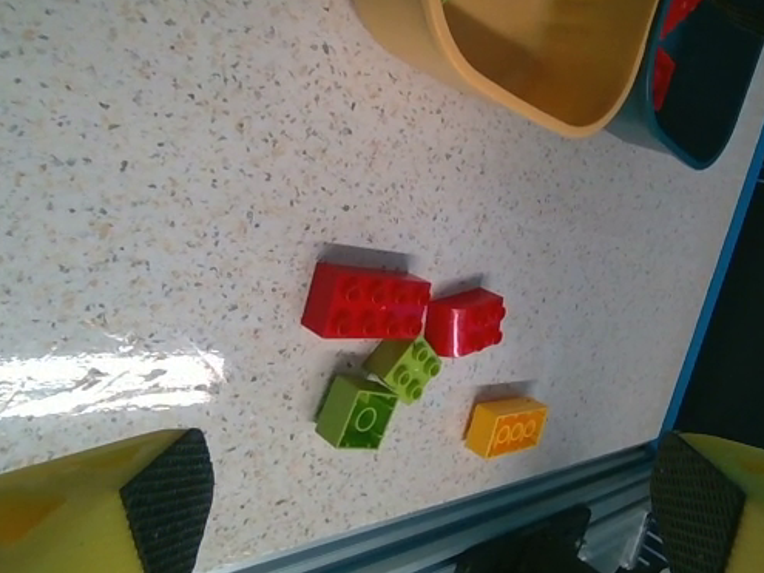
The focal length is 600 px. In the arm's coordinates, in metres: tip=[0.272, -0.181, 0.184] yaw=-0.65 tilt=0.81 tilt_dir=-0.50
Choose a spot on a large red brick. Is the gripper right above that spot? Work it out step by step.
Large red brick: at (366, 300)
Spot straight below the gripper: (76, 217)
Error right in the picture ≈ 0.111 m
Error up in the picture ≈ -0.064 m
Picture right, in the arm's axes = (cos(yaw), sin(yaw)) = (cos(-0.65), sin(-0.65)) = (0.796, -0.605)
Picture up, in the arm's axes = (-sin(yaw), cos(yaw)) = (0.605, 0.796)
Move = error right × picture right + error up × picture up = 0.111 × (0.796, -0.605) + (-0.064) × (0.605, 0.796) = (0.050, -0.118) m
Goal = tip + move = (0.272, -0.181) + (0.050, -0.118) = (0.322, -0.299) m
Distance to move = √(0.050² + (-0.118)²) = 0.128 m
Lined up (within 0.02 m)? 0.128 ≥ 0.02, so no
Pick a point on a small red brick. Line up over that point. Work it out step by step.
Small red brick: at (468, 320)
Spot straight below the gripper: (76, 217)
Error right in the picture ≈ 0.184 m
Error up in the picture ≈ -0.102 m
Picture right, in the arm's axes = (cos(yaw), sin(yaw)) = (cos(-0.65), sin(-0.65)) = (0.796, -0.605)
Picture up, in the arm's axes = (-sin(yaw), cos(yaw)) = (0.605, 0.796)
Move = error right × picture right + error up × picture up = 0.184 × (0.796, -0.605) + (-0.102) × (0.605, 0.796) = (0.085, -0.193) m
Goal = tip + move = (0.272, -0.181) + (0.085, -0.193) = (0.357, -0.374) m
Distance to move = √(0.085² + (-0.193)²) = 0.211 m
Already lined up (within 0.02 m)? 0.211 ≥ 0.02, so no
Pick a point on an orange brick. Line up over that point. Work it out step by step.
Orange brick: at (505, 425)
Spot straight below the gripper: (76, 217)
Error right in the picture ≈ 0.224 m
Error up in the picture ≈ -0.197 m
Picture right, in the arm's axes = (cos(yaw), sin(yaw)) = (cos(-0.65), sin(-0.65)) = (0.796, -0.605)
Picture up, in the arm's axes = (-sin(yaw), cos(yaw)) = (0.605, 0.796)
Move = error right × picture right + error up × picture up = 0.224 × (0.796, -0.605) + (-0.197) × (0.605, 0.796) = (0.059, -0.292) m
Goal = tip + move = (0.272, -0.181) + (0.059, -0.292) = (0.331, -0.473) m
Distance to move = √(0.059² + (-0.292)²) = 0.298 m
Already lined up (within 0.02 m)? 0.298 ≥ 0.02, so no
